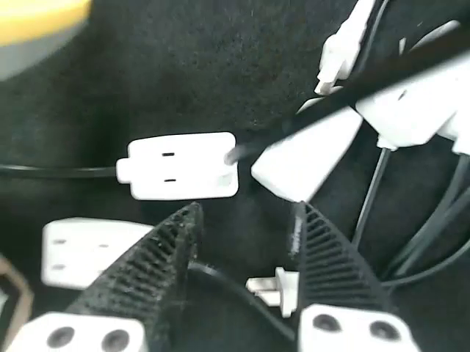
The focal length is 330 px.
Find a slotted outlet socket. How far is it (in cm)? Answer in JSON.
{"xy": [180, 177], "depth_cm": 15.5}
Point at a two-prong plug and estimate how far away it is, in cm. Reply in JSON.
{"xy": [273, 288], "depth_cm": 16.4}
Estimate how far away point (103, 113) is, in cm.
17.1
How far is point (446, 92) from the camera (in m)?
0.141
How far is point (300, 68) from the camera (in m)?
0.172
